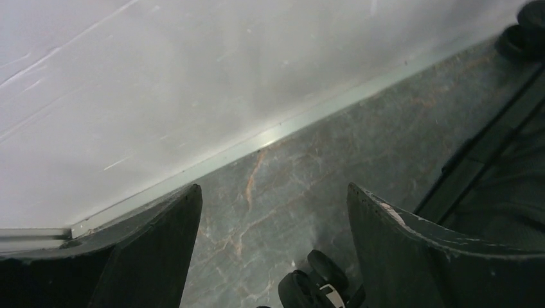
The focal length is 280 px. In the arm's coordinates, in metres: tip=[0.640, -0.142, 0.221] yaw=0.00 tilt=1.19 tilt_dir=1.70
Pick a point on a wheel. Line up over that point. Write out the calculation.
Wheel: at (328, 274)
Spot straight below the gripper: (325, 214)
Error right in the picture ≈ 0.002 m
Error up in the picture ≈ -0.064 m
Picture right, in the arm's axes = (cos(yaw), sin(yaw)) = (cos(0.00), sin(0.00)) = (1.000, 0.000)
Picture up, in the arm's axes = (-sin(yaw), cos(yaw)) = (0.000, 1.000)
Move = error right * picture right + error up * picture up = 0.002 * (1.000, 0.000) + (-0.064) * (0.000, 1.000) = (0.002, -0.064) m
New position = tip + move = (0.640, -0.142) + (0.002, -0.064) = (0.642, -0.206) m
Distance to move = sqrt(0.002^2 + (-0.064)^2) = 0.064 m
Already lined up (within 0.02 m)? 0.064 >= 0.02, so no
